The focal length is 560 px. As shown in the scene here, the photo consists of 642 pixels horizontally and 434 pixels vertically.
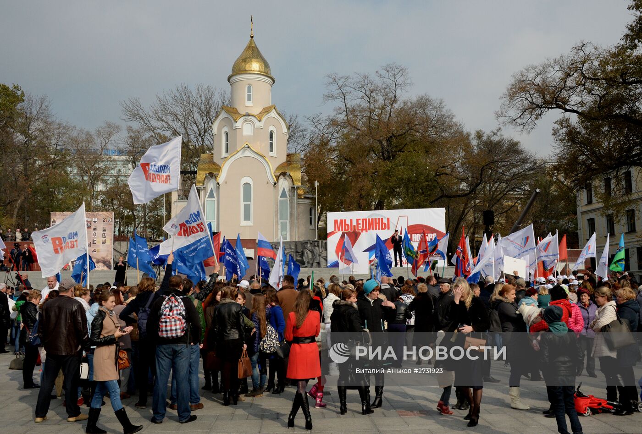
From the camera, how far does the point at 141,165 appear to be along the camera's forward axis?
11.3m

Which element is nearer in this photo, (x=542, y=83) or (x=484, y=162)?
(x=542, y=83)

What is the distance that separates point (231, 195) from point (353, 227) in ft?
36.6

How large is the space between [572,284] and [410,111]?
28927 mm

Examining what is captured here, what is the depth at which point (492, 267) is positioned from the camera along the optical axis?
1823 centimetres

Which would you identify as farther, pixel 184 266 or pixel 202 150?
pixel 202 150

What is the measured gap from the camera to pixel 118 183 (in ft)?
162

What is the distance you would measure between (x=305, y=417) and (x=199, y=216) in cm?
578

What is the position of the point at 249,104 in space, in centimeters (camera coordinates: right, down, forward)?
(-521, -816, 4072)

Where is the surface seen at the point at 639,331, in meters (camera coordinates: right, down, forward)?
(5.93, 2.13, 10.43)

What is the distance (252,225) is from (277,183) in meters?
3.42

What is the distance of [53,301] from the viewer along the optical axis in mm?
7332

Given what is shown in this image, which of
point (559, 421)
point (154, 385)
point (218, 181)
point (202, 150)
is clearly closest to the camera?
point (559, 421)

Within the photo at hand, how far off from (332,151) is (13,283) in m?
23.9

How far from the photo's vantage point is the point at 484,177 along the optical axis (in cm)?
4222

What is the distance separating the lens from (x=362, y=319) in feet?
27.7

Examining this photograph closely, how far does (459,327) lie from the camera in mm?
7238

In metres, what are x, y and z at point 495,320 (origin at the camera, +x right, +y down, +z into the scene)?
(2.72, 1.62, 8.78)

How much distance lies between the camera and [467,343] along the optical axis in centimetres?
712

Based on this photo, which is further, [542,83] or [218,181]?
[218,181]

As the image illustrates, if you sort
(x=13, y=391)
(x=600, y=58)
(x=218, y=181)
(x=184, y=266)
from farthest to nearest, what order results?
1. (x=218, y=181)
2. (x=600, y=58)
3. (x=184, y=266)
4. (x=13, y=391)

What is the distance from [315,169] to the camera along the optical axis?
135 feet

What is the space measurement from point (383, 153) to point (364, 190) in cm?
378
